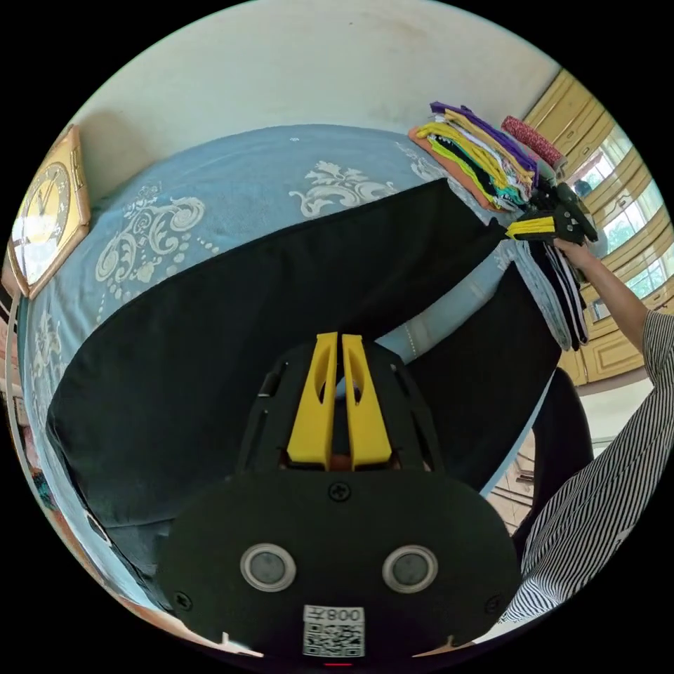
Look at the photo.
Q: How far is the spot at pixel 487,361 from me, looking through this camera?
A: 293 mm
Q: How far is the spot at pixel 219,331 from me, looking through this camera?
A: 215 mm
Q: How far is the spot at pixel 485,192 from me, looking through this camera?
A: 444 mm
